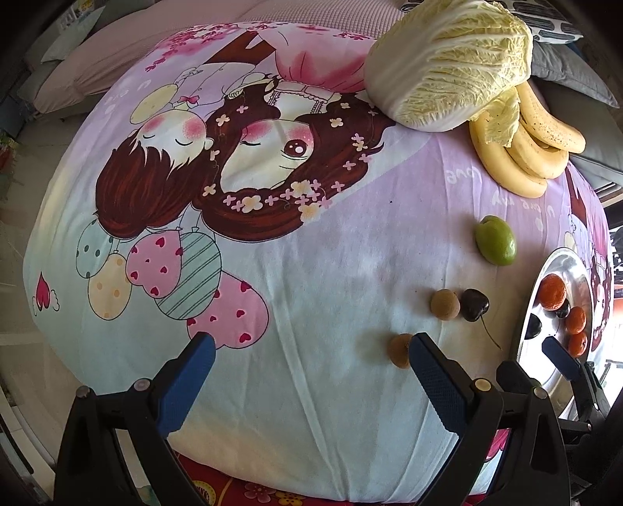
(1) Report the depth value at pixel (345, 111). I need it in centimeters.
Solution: 20.0cm
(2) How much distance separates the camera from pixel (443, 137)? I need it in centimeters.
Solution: 19.9cm
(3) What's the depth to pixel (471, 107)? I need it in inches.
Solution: 5.0in
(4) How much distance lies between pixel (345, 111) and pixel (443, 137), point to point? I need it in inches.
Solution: 4.3in
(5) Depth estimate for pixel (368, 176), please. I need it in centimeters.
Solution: 19.1cm
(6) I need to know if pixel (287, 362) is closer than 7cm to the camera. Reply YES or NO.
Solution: NO
